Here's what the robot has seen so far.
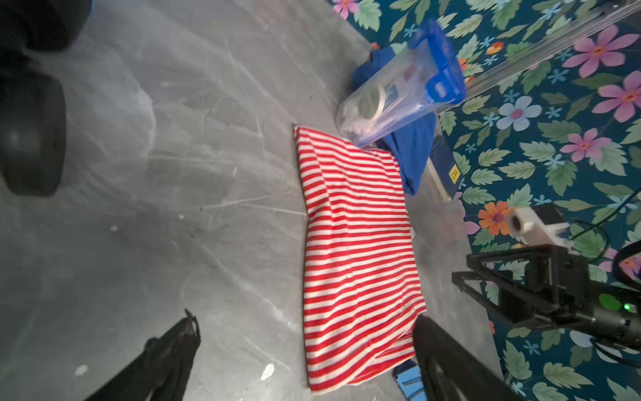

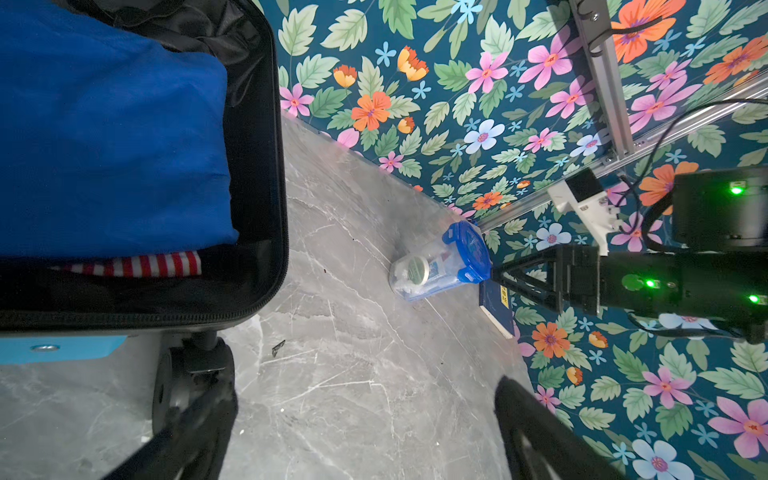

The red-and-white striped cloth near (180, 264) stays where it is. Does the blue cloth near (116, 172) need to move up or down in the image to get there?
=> Down
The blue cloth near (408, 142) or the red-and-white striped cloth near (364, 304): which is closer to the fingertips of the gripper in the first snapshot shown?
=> The red-and-white striped cloth
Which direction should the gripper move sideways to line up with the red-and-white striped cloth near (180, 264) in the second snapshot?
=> Left
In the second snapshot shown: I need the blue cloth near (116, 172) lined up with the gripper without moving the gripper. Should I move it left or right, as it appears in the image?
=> Right
